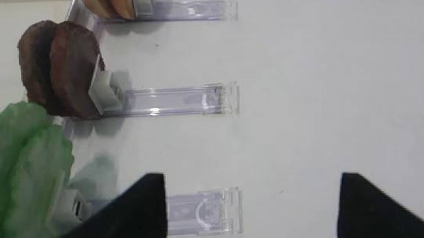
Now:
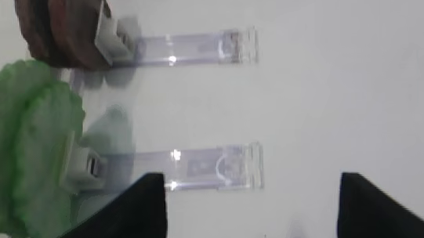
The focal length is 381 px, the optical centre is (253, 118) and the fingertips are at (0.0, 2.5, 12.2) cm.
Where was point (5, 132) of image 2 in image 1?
[3, 165]
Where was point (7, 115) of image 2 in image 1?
[7, 150]
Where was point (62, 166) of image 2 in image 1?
[49, 206]
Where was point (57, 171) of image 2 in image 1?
[44, 211]
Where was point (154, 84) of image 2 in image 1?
[141, 133]
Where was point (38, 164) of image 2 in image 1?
[29, 200]
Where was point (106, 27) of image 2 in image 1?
[100, 78]
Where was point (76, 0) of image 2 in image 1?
[75, 52]
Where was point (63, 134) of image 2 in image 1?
[53, 175]
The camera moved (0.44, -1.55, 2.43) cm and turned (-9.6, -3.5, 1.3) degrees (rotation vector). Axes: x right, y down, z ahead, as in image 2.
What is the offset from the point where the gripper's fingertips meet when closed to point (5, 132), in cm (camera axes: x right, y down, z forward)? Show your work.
Same point in image 1: (3, 165)
Lens distortion: small
Without the rotation = (3, 165) rotated by (9.6, 3.5, -1.3) degrees = (37, 106)
Shift in x = 37 - 5 = 32 px
Pixels from centre = 37 - 253 = -216 px
Depth = (focal length * move right - pixels from centre * move ahead) / shift = (381 * 0.44 - (-216) * 2.43) / 32 = (167.64 - (-524.88)) / 32 = 692.52 / 32 = 21.6 cm
Right of the camera: about -13.8 cm
Down from the camera: about 0.8 cm
From the fingertips = (right, down, depth) - fingertips = (-13.8, 0.8, 21.6) - (0.0, 2.5, 12.2) = (-13.8, -1.7, 9.4) cm
Between the fingers? no
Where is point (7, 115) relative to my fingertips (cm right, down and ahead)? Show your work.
Same point in image 1: (7, 150)
Lens distortion: small
Without the rotation = (7, 150) rotated by (9.6, 3.5, -1.3) degrees = (39, 91)
Shift in x = 39 - 7 = 32 px
Pixels from centre = 39 - 253 = -214 px
Depth = (focal length * move right - pixels from centre * move ahead) / shift = (381 * 0.44 - (-214) * 2.43) / 32 = (167.64 - (-520.02)) / 32 = 687.66 / 32 = 21.5 cm
Right of the camera: about -13.7 cm
Down from the camera: about -0.2 cm
From the fingertips = (right, down, depth) - fingertips = (-13.7, -0.2, 21.5) - (0.0, 2.5, 12.2) = (-13.7, -2.7, 9.3) cm
Between the fingers? no
